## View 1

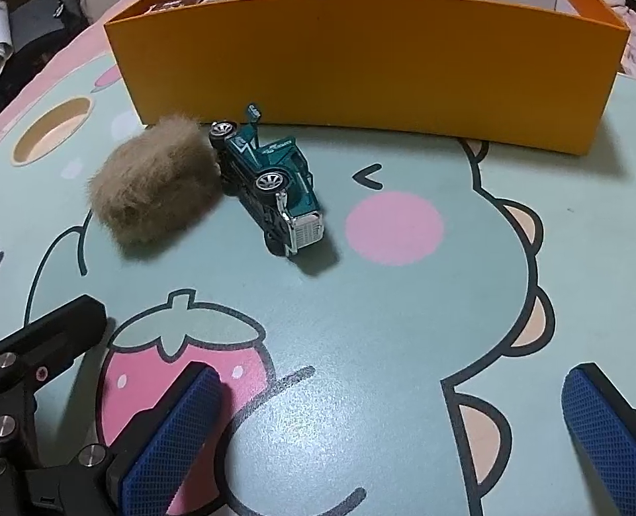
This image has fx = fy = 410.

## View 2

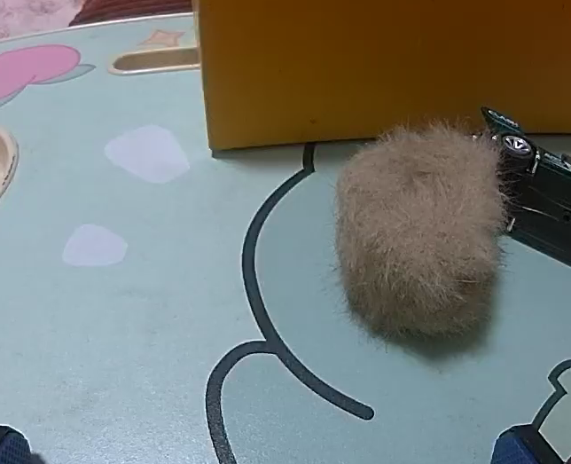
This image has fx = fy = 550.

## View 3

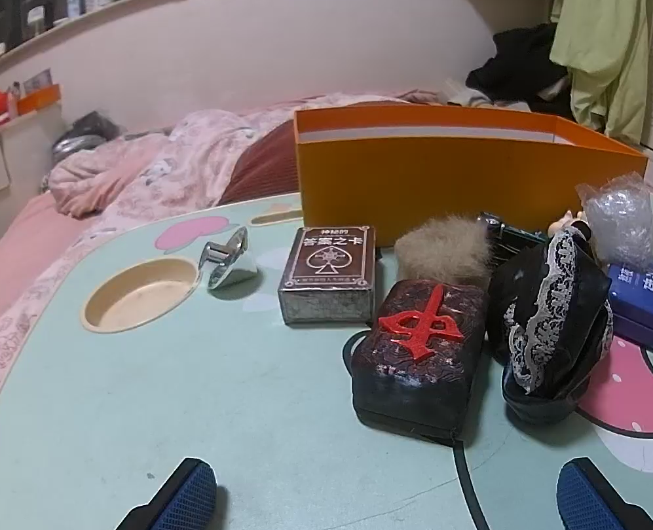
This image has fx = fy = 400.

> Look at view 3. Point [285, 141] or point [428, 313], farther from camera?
point [285, 141]
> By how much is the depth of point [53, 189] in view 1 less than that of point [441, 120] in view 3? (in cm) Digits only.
11.6
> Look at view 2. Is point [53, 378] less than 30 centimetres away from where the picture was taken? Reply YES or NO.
YES
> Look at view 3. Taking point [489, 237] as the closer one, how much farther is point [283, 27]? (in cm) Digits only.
96.1
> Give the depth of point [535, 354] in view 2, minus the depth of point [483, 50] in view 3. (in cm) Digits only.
-110.6
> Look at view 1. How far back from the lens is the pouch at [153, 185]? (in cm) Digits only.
14.7
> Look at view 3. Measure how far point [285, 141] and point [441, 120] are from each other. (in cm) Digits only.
13.6
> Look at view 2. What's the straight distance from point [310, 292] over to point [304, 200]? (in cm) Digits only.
3.4
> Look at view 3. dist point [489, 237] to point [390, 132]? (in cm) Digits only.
16.8
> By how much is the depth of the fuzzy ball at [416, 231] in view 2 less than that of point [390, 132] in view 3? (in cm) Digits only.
19.7
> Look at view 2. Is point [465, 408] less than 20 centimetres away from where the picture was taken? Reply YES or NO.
YES
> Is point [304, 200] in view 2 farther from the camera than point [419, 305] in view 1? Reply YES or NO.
YES
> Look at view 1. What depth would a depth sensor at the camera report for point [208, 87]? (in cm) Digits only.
18.0
